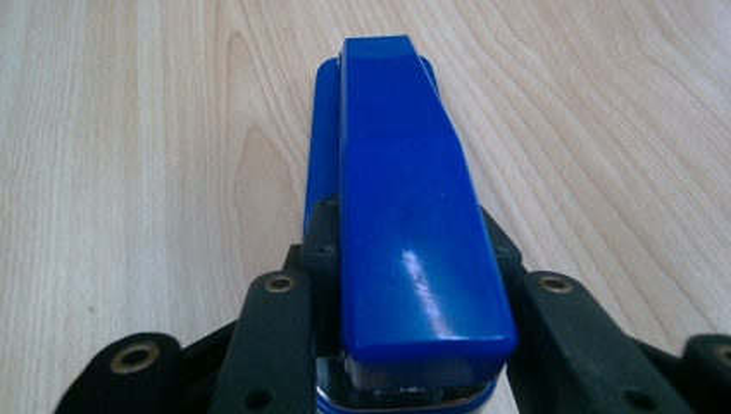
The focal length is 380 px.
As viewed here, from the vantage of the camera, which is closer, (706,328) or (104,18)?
(706,328)

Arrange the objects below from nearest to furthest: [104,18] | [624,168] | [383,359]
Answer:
[383,359], [624,168], [104,18]

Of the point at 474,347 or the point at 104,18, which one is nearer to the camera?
the point at 474,347

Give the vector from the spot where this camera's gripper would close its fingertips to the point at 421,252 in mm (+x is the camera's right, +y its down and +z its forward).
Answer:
(2, 2, -41)

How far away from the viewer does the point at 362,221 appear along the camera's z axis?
0.076 metres

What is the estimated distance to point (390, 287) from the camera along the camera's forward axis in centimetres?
6.7

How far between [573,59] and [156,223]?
0.615 ft

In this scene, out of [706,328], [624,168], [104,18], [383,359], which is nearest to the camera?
[383,359]

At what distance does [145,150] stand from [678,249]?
7.93 inches

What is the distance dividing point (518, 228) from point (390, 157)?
0.227ft

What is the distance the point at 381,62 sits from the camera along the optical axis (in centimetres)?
12.1

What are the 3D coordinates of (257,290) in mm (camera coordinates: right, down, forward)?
(-20, 16, 70)

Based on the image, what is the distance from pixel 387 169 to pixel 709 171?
0.138m

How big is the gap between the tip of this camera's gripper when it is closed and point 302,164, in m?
0.052

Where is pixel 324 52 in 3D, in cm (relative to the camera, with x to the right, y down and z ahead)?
(-1.8, -7.1, 17.3)

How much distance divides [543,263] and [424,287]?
0.078 m

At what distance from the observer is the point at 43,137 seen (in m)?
0.155

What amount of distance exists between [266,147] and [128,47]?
94mm

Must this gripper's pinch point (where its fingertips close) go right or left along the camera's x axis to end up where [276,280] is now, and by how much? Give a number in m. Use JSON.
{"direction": "left", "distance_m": 0.026}

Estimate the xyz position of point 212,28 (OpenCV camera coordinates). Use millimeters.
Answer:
(-74, -87, 182)

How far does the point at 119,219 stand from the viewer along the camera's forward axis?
13.8 centimetres

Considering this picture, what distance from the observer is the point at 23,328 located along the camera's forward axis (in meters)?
0.121

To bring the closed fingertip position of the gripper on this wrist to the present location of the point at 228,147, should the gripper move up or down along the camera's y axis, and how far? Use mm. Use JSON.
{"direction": "up", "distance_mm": 30}

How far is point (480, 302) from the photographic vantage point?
6.6cm

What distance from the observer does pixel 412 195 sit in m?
0.080

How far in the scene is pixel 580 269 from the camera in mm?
126

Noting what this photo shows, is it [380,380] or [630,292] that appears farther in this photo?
[630,292]
